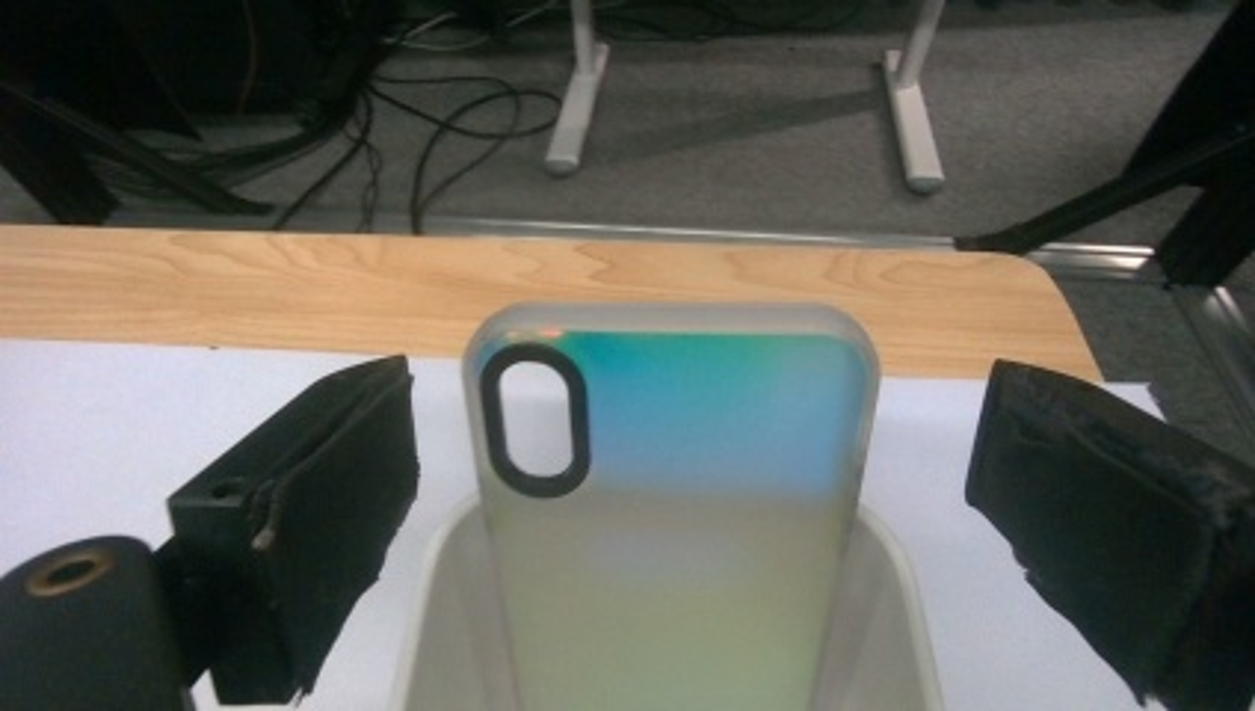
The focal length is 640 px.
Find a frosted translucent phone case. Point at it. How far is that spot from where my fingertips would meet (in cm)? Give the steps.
Where the fingertips would meet: pixel (676, 403), depth ~ 11.2 cm
Frosted translucent phone case: pixel (667, 549), depth ~ 12.9 cm
Forward = object depth - fingertip depth = 12.9 - 11.2 = 1.7 cm
Right of the fingertips ~ 0.0 cm
Down from the fingertips ~ 3.1 cm
Straight-line distance = sqrt(forward**2 + right**2 + down**2) = sqrt(1.7**2 + 0.0**2 + 3.1**2) = 3.5 cm
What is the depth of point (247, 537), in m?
0.06
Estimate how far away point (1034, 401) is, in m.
0.08
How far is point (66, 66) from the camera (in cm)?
112.7
